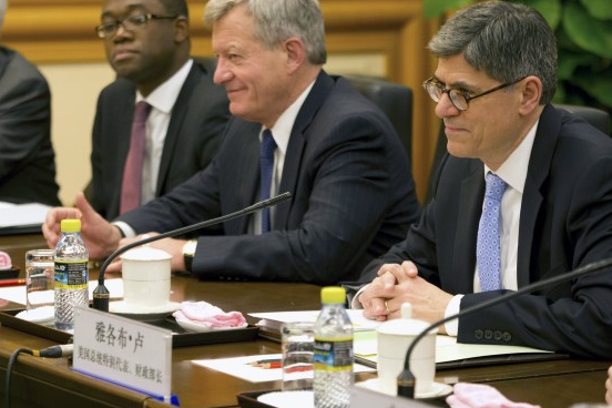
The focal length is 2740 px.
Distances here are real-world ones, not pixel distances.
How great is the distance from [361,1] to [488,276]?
723cm

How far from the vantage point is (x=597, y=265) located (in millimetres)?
4028

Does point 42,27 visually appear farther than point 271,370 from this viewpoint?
Yes

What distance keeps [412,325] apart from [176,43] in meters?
5.11

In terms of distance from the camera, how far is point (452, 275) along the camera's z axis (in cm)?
606

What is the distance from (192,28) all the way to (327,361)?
8175 mm

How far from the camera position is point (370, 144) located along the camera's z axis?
23.6 feet

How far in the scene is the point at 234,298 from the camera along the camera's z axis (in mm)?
6305

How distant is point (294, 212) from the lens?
7.31 metres

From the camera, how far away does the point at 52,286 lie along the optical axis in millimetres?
5917

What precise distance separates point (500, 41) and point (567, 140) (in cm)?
25

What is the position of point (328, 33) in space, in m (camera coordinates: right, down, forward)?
(0.11, -0.80, 12.89)

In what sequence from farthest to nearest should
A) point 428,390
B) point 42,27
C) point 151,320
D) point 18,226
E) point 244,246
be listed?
point 42,27 > point 18,226 > point 244,246 > point 151,320 > point 428,390

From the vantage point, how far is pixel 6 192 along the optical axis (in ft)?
32.6

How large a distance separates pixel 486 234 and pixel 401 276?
9.5 inches

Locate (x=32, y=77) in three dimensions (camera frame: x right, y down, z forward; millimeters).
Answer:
(-1008, -468, 10088)

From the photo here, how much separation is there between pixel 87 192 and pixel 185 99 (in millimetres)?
1232

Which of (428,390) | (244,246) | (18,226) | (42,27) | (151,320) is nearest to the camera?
(428,390)

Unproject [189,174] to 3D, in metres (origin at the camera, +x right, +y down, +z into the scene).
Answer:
(-0.38, -0.10, 8.89)

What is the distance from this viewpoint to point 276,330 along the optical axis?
5.37 m

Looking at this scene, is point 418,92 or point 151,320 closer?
point 151,320

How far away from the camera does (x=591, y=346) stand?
201 inches

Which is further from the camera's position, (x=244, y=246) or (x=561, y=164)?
(x=244, y=246)
